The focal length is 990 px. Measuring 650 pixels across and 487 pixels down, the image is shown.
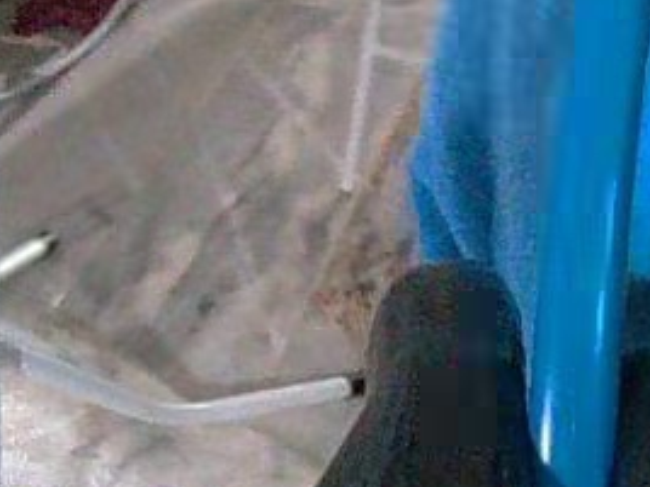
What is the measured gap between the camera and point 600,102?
7.4cm

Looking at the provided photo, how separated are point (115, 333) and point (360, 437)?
1105mm

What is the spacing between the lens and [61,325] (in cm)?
116.7

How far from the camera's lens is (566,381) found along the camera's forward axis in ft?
0.221

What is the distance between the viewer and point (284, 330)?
3.623 feet

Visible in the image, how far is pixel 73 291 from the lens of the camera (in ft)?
3.952

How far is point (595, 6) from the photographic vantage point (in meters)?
0.077

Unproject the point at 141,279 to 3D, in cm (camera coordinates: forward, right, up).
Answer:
(120.3, -21.3, -4.3)

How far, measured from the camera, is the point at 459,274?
83mm

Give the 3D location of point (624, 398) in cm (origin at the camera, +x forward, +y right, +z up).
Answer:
(6.9, 2.2, -1.1)

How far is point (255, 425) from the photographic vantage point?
1014 millimetres

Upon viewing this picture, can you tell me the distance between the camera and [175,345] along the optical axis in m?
1.114

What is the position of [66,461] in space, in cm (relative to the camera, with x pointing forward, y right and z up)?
(102.4, -25.5, -21.8)

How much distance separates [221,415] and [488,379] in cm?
87.5
